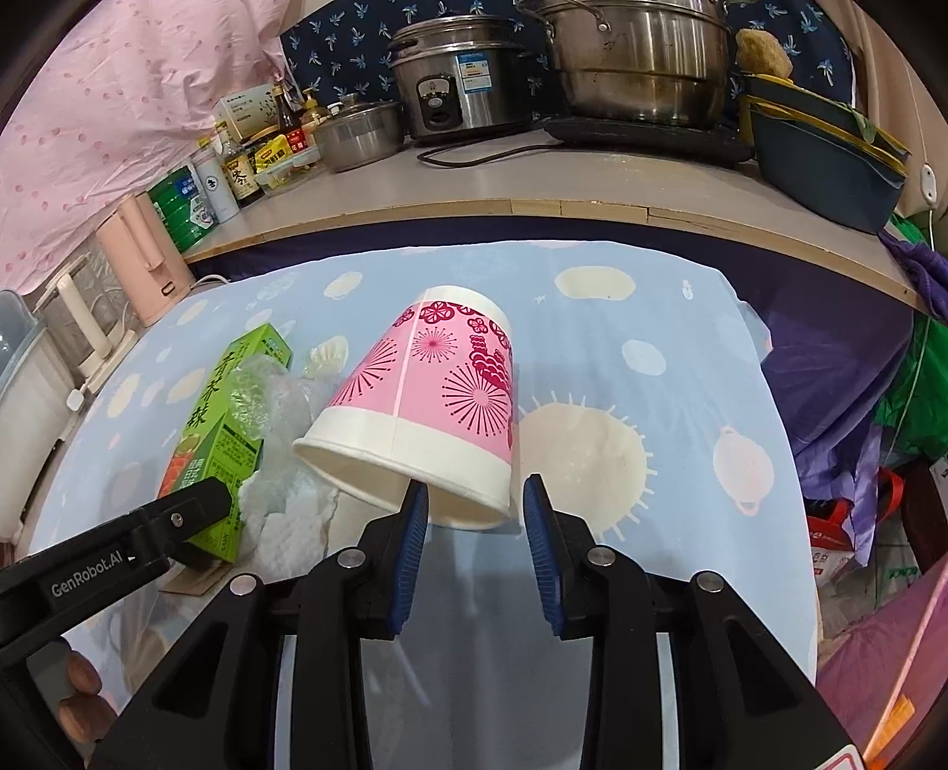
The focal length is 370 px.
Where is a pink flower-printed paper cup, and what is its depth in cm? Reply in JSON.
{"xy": [433, 403], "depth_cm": 11.6}
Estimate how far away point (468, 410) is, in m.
0.119
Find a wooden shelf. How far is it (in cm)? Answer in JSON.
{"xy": [474, 184], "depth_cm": 33.0}
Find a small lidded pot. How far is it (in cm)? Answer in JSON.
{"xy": [356, 134], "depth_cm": 52.3}
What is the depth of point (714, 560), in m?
0.109
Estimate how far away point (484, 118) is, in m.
0.493
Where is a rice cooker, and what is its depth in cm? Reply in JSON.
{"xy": [457, 83], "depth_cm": 43.6}
